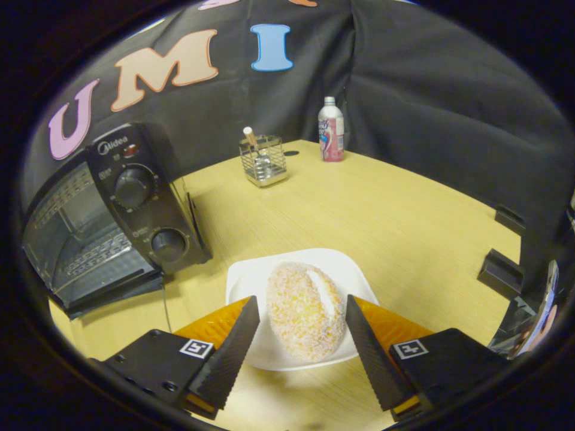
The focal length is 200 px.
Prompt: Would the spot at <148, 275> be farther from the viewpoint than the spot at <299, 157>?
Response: no

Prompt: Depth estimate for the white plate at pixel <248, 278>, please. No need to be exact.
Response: It's 189 millimetres away.

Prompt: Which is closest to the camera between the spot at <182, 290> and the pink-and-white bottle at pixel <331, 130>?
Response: That's the spot at <182, 290>.

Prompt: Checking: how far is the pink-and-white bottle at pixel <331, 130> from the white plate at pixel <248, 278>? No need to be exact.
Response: Roughly 398 millimetres.

